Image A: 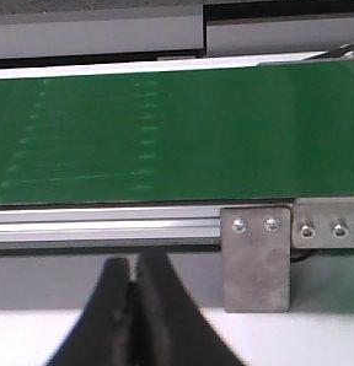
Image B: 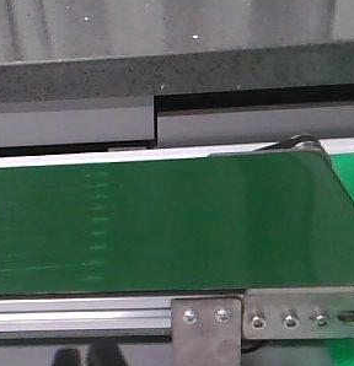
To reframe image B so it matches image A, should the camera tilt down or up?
Down
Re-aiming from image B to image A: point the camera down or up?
Down
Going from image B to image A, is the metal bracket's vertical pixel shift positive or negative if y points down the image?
Negative
